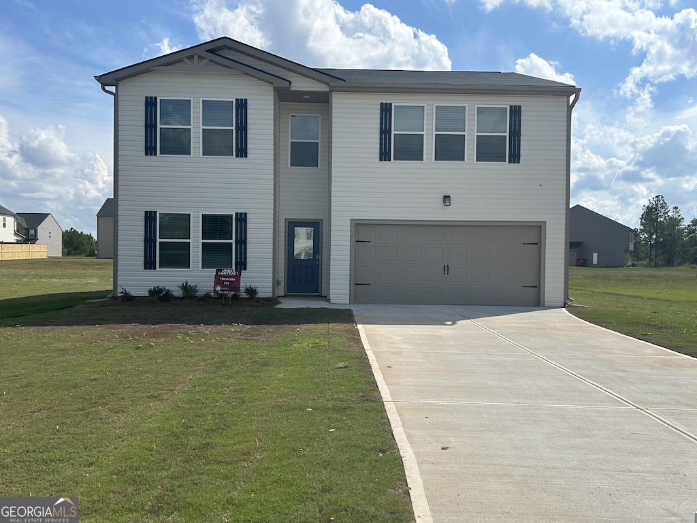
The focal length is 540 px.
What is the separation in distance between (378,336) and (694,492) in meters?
6.42

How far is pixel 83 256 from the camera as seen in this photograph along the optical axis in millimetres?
68312

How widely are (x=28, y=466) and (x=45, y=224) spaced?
81836 mm

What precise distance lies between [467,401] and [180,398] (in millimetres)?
3082

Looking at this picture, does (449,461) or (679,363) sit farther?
(679,363)

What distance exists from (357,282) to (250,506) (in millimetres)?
11643

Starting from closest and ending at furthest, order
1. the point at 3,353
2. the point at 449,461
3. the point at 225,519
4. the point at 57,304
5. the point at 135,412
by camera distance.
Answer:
the point at 225,519
the point at 449,461
the point at 135,412
the point at 3,353
the point at 57,304

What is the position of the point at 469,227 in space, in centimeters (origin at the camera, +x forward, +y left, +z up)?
(1499, -338, 96)

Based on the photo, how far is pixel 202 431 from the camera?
466cm

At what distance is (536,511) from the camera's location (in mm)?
3527

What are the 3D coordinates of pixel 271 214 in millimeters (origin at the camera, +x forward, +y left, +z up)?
(14781, 2102, 1280)

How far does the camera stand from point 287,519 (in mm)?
3277

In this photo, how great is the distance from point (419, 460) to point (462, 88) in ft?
40.4

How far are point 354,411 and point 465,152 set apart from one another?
11.0m

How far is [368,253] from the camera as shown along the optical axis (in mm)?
14977

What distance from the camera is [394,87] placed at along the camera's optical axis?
1455 centimetres

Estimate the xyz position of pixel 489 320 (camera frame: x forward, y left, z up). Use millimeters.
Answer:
(12398, -3237, -1356)

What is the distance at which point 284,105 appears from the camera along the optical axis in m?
15.8

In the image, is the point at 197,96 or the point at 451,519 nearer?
the point at 451,519

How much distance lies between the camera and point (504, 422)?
17.3 ft

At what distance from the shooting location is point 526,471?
4.14 m

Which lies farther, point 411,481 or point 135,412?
point 135,412

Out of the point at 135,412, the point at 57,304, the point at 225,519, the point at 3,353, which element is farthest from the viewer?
the point at 57,304
